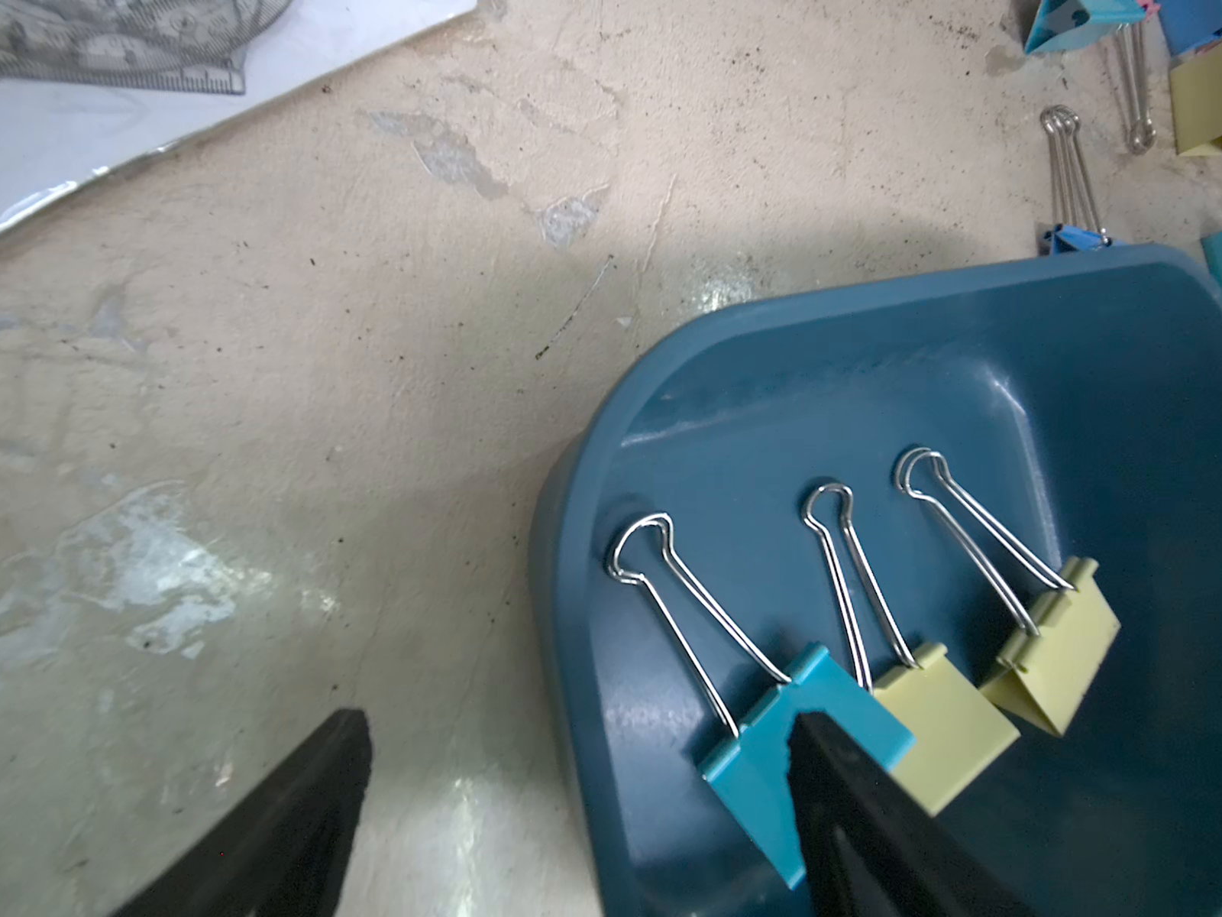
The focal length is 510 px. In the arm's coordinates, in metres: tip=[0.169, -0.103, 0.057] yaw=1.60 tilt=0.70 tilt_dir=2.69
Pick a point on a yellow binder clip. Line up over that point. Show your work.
Yellow binder clip: pixel (962, 730)
Going straight down, the gripper lands at: (533, 675)
Error right in the picture ≈ 0.137 m
Error up in the picture ≈ -0.025 m
Picture right, in the arm's axes = (cos(yaw), sin(yaw)) = (cos(1.60), sin(1.60)) = (-0.029, 1.000)
Picture up, in the arm's axes = (-sin(yaw), cos(yaw)) = (-1.000, -0.029)
Move = error right × picture right + error up × picture up = 0.137 × (-0.029, 1.000) + (-0.025) × (-1.000, -0.029) = (0.021, 0.138) m
Goal = tip + move = (0.169, -0.103) + (0.021, 0.138) = (0.190, 0.035) m
Length of the move = √(0.021² + 0.138²) = 0.140 m
Lined up to begin with (within 0.02 m)? 0.140 ≥ 0.02, so no
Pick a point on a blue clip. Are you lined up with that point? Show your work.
Blue clip: pixel (743, 769)
Going straight down, the gripper lands at: (533, 675)
Error right in the picture ≈ 0.058 m
Error up in the picture ≈ -0.027 m
Picture right, in the arm's axes = (cos(yaw), sin(yaw)) = (cos(1.60), sin(1.60)) = (-0.029, 1.000)
Picture up, in the arm's axes = (-sin(yaw), cos(yaw)) = (-1.000, -0.029)
Move = error right × picture right + error up × picture up = 0.058 × (-0.029, 1.000) + (-0.027) × (-1.000, -0.029) = (0.025, 0.059) m
Goal = tip + move = (0.169, -0.103) + (0.025, 0.059) = (0.194, -0.044) m
Length of the move = √(0.025² + 0.059²) = 0.064 m
Lined up (within 0.02 m)? 0.064 ≥ 0.02, so no
